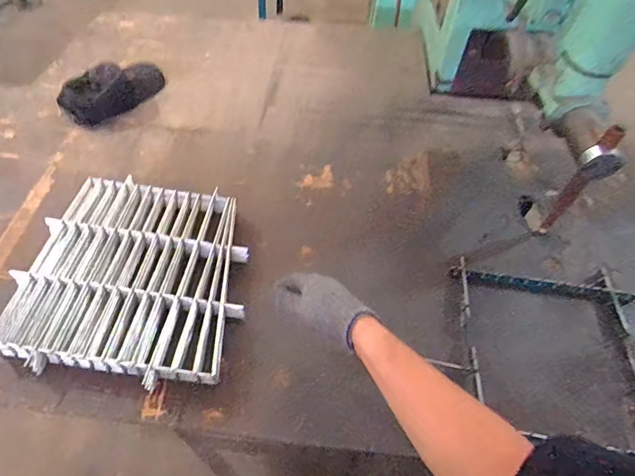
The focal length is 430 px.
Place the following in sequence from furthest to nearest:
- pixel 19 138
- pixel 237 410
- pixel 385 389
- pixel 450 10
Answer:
pixel 450 10, pixel 19 138, pixel 237 410, pixel 385 389

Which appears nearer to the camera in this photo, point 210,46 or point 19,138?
point 19,138

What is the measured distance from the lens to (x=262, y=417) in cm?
65.3

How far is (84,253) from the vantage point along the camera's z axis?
0.732 metres

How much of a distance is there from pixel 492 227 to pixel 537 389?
32.6 centimetres

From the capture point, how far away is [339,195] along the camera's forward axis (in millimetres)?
919

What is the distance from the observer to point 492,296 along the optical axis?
779 mm

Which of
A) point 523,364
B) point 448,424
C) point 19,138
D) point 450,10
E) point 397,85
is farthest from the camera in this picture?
point 397,85

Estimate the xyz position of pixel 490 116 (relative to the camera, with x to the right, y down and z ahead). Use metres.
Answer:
(0.423, -0.299, 1.077)

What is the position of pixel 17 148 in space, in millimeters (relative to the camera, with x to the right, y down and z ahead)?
(-661, -198, 915)

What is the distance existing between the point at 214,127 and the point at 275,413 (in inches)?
26.01

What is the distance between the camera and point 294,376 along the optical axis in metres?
0.680

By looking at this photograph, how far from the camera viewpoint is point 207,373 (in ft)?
2.065

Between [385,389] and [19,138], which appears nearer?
[385,389]

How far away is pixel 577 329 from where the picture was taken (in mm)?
749

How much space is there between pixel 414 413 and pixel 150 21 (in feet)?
4.307

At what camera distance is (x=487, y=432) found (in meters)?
0.447

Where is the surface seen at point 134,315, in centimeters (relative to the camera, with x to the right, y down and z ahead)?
(-29.4, 12.4, 68.0)

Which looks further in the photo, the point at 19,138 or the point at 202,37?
the point at 202,37

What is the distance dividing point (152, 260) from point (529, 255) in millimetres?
717

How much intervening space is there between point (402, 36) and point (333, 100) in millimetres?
479

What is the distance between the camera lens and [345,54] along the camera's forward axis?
1.249m

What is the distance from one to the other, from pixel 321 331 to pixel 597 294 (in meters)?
0.536
